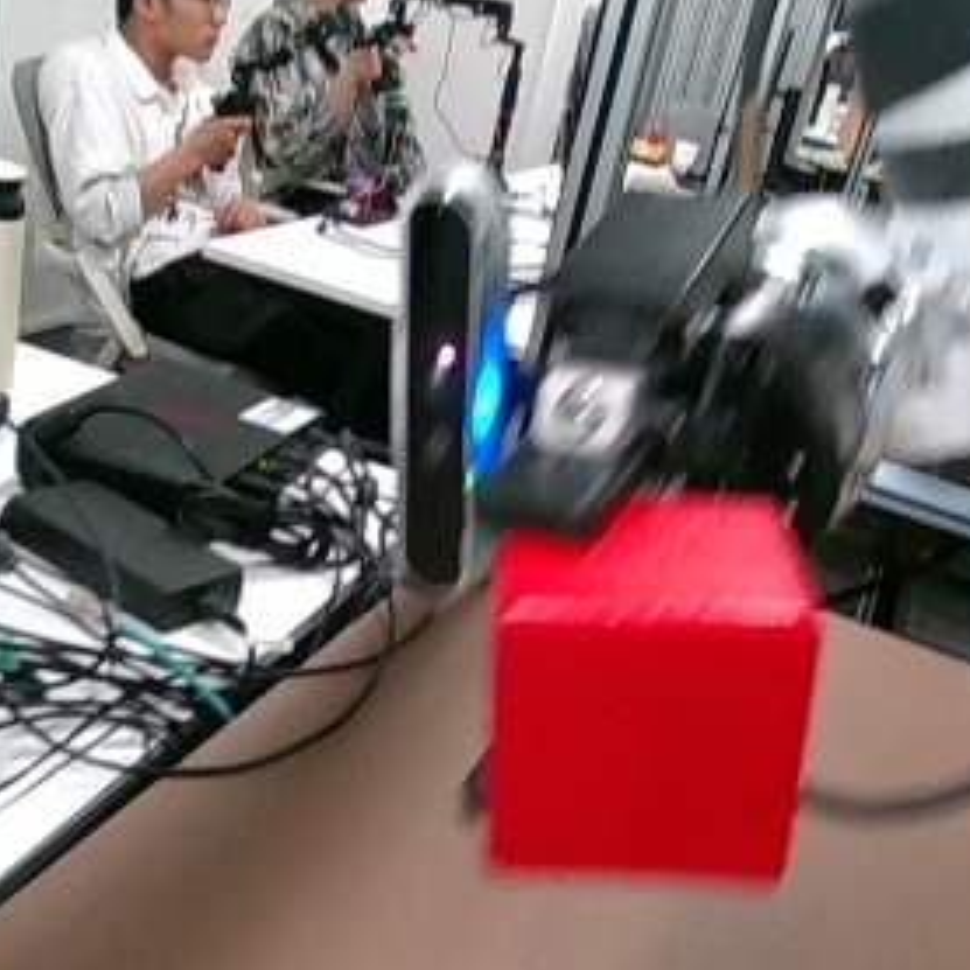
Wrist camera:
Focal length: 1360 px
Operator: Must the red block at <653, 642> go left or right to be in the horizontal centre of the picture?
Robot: Left
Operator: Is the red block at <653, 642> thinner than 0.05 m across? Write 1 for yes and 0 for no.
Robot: 0
